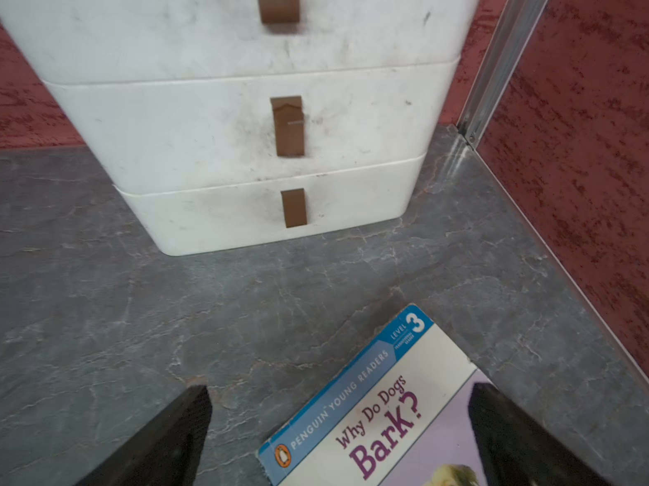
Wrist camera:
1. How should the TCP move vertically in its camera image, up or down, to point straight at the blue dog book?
Down
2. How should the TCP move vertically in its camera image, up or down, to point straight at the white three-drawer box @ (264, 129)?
Up
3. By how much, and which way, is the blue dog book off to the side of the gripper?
Right 2.5 cm
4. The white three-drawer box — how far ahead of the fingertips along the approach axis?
Approximately 14.7 cm
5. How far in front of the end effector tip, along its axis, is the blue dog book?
Approximately 5.8 cm
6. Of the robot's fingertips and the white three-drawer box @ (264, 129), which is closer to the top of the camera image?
The white three-drawer box @ (264, 129)
